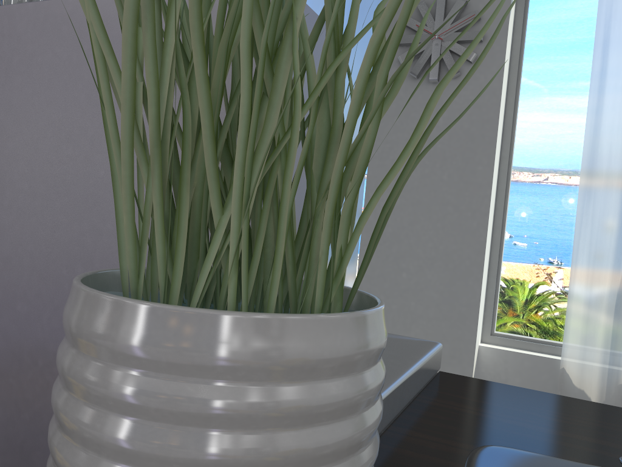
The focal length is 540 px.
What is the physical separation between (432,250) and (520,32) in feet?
4.65

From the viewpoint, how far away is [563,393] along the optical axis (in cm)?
298

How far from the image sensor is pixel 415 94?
324 centimetres

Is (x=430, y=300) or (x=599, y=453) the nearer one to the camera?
(x=599, y=453)

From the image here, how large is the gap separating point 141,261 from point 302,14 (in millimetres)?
117

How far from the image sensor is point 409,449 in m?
0.70

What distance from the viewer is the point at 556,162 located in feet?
10.4

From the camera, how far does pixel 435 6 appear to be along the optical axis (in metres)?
3.20

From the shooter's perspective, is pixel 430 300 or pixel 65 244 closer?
pixel 65 244

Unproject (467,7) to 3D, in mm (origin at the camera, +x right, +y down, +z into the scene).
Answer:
(907, -1309, 3124)

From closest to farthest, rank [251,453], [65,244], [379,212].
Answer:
[251,453] → [65,244] → [379,212]

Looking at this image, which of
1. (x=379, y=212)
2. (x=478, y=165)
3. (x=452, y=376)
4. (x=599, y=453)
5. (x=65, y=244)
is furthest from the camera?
(x=379, y=212)

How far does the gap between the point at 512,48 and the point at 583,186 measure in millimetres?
953

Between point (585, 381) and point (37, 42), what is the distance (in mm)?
3121

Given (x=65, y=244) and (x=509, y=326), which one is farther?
(x=509, y=326)

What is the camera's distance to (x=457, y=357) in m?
3.11

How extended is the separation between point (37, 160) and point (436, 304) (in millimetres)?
2911

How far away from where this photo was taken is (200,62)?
7.6 inches

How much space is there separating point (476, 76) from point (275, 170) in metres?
3.16

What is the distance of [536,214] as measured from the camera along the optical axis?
10.5 feet

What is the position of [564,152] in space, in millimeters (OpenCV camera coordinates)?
(1483, -474, 3150)

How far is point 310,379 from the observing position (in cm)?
20

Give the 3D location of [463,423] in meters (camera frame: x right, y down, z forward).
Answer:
(0.23, 0.29, 0.81)
